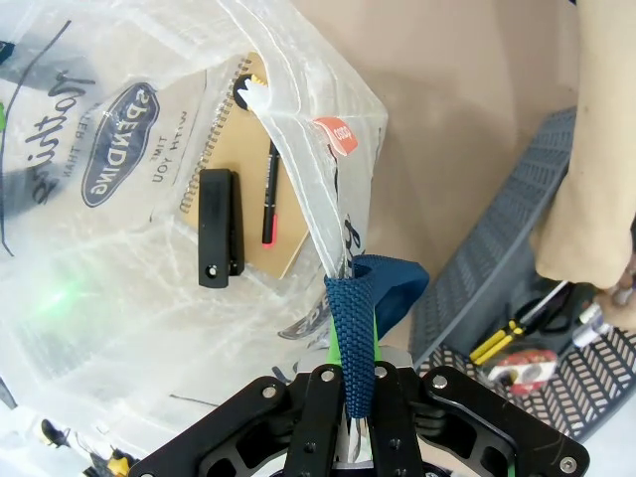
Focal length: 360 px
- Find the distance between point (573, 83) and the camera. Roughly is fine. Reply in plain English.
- It's 11 inches away.
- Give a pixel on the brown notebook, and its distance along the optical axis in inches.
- (247, 169), 15 inches
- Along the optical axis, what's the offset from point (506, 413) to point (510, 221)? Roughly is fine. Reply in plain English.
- Looks like 7 inches.
